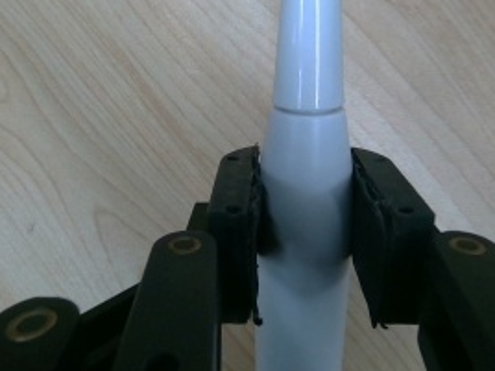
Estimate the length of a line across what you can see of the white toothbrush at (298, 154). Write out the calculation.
Physical size ≈ 1.9 cm
Opposite edges: (261, 154), (349, 156)
Size in pixels = √((349 − 261)² + (156 − 154)²) = 88 px
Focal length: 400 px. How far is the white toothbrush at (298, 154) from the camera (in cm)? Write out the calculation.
Depth = focal length × physical size / size in pixels = 400 × 1.9 / 88 = 8.6 cm
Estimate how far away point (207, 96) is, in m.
0.146
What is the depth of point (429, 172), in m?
0.146
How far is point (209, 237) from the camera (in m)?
0.073
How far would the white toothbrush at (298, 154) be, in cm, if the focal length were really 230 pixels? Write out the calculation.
Depth = focal length × physical size / size in pixels = 230 × 1.9 / 88 = 5.0 cm
